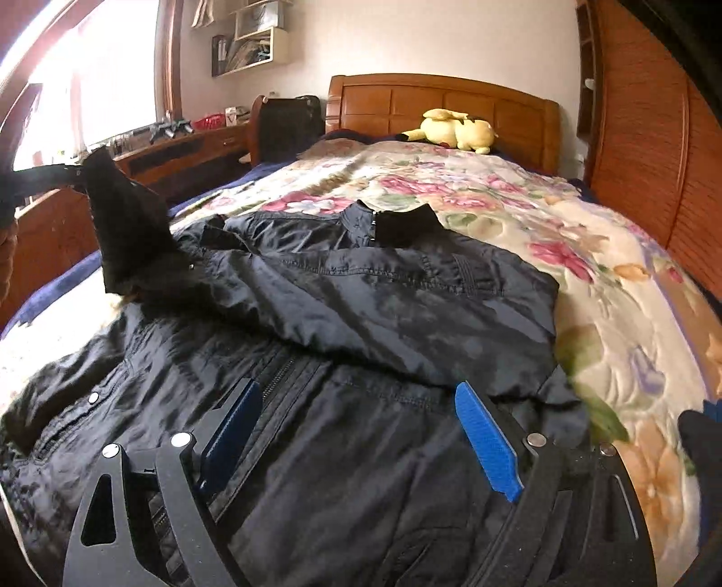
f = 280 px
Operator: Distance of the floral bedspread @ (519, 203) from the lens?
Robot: 56.9 centimetres
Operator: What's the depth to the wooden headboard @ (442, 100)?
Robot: 119.5 centimetres
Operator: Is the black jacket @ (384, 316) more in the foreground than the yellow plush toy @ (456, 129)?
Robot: Yes
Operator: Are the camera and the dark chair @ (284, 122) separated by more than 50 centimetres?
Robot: Yes
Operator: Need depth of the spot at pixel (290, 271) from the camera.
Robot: 29.2 centimetres
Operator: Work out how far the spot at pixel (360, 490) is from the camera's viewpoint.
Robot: 14.0 centimetres
